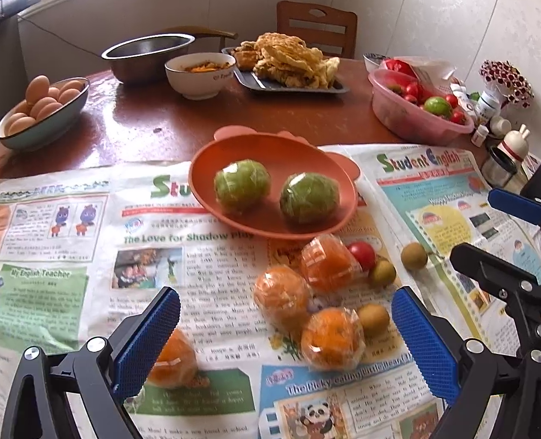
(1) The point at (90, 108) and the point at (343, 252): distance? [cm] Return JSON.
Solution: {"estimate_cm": 46.1}
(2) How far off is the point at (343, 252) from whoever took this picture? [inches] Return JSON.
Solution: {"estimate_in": 7.1}
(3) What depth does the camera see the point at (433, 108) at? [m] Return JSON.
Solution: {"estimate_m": 0.334}
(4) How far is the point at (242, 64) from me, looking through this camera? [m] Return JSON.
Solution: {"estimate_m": 0.476}
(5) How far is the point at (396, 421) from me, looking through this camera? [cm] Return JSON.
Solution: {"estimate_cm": 13.2}
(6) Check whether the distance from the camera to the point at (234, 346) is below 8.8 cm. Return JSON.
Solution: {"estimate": false}
